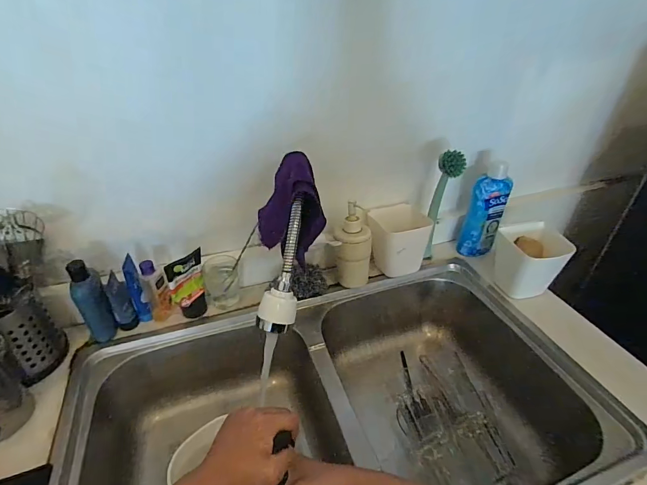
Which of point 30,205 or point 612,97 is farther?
point 612,97

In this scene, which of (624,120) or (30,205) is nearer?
(30,205)

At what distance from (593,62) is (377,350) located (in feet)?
2.69

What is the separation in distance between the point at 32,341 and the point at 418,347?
77.8 centimetres

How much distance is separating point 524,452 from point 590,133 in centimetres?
77.6

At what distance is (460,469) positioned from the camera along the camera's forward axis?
1.934ft

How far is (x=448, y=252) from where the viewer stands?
86.2cm

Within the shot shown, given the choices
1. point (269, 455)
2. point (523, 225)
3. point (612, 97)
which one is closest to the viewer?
point (269, 455)

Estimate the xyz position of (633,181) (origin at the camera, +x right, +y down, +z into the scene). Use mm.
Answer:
(756, -149, 867)

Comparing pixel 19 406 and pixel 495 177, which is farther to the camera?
pixel 495 177

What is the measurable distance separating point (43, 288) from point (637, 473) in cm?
96.6

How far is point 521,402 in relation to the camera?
0.67 metres

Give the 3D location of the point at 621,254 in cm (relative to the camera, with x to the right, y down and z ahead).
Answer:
(73.0, 2.9, 87.0)

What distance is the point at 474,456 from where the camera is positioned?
605 millimetres

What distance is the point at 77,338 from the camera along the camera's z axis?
643mm

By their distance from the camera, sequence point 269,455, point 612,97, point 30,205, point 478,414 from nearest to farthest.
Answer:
1. point 269,455
2. point 30,205
3. point 478,414
4. point 612,97

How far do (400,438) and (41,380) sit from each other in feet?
2.05

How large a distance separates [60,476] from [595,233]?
1.23 meters

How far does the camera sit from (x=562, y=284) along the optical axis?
1117 millimetres

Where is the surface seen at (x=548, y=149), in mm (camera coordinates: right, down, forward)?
(601, -247, 947)

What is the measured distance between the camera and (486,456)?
1.987 ft

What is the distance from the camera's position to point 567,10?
760 mm

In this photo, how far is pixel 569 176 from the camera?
3.230 ft
